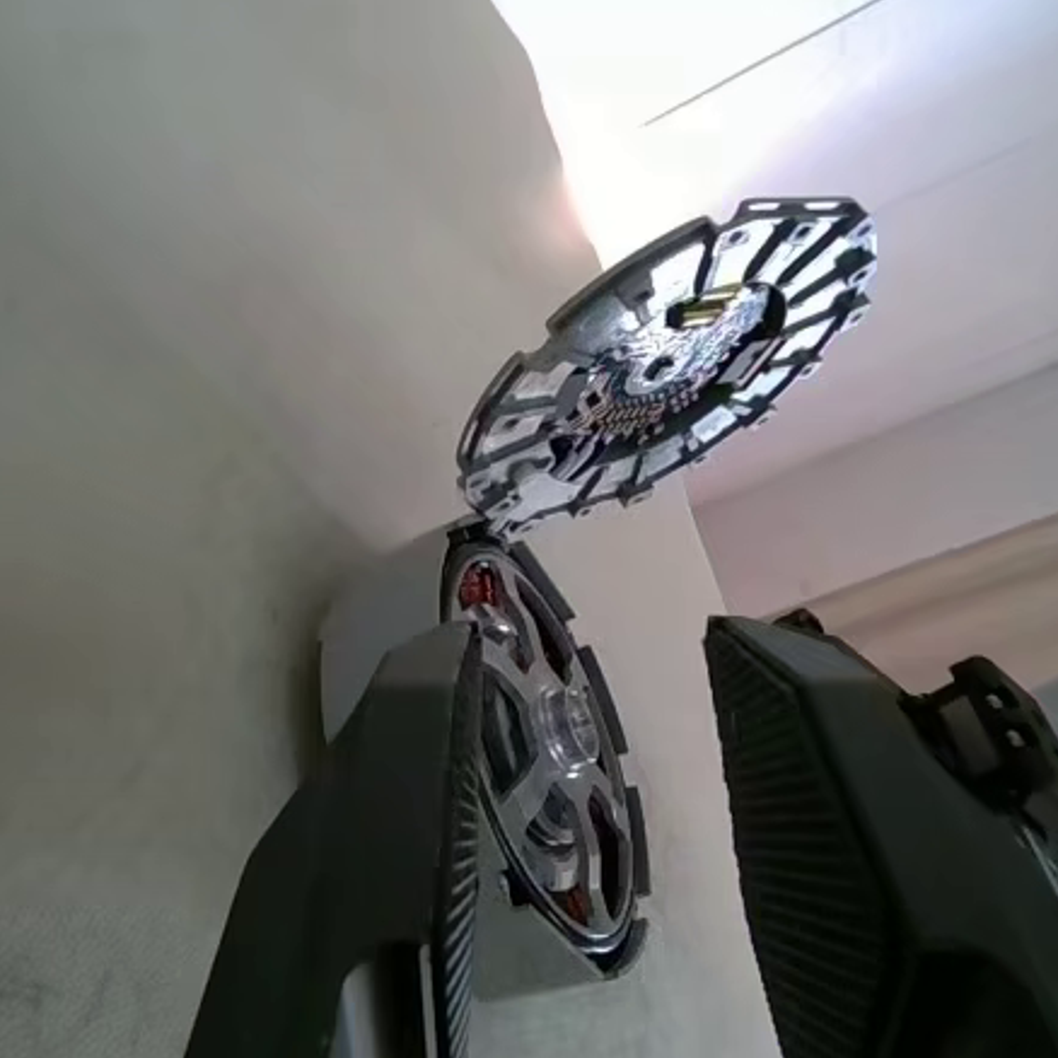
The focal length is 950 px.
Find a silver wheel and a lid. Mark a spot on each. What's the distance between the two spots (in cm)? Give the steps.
Silver wheel: at (551, 781), depth ≈ 17.9 cm
Lid: at (675, 351), depth ≈ 18.5 cm
Offset across the image ≈ 8.6 cm
Depth offset = 18.5 − 17.9 = 0.6 cm
Total distance = √(offset across the image² + depth offset²) = √(8.6² + 0.6²) = 8.6 cm
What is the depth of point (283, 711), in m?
0.16
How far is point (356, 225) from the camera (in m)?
0.27
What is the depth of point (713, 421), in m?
0.22
